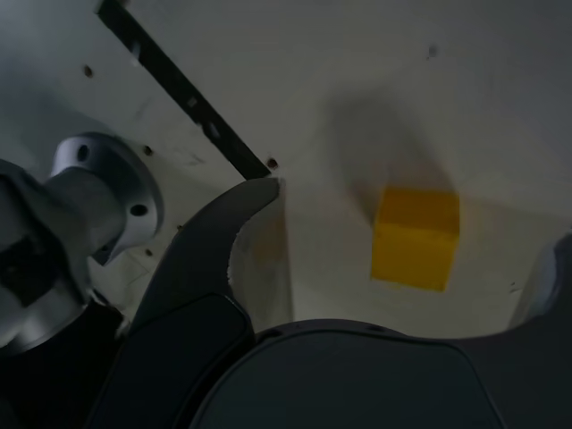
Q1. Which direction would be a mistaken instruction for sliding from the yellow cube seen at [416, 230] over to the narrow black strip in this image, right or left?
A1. right

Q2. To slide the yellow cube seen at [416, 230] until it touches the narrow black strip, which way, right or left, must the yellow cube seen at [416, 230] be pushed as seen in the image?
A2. left

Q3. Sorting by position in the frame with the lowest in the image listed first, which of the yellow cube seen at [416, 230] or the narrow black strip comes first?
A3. the yellow cube

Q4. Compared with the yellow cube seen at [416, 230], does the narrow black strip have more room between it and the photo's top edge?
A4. no

